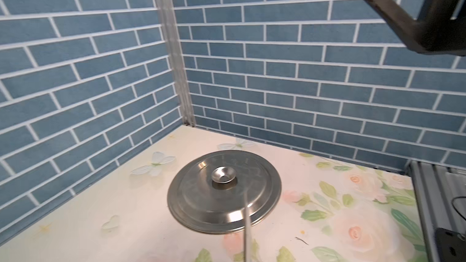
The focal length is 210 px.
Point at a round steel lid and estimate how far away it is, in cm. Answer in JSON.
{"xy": [209, 187], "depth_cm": 45.6}
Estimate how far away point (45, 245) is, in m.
0.380
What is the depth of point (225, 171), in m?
0.481
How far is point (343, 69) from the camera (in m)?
0.480
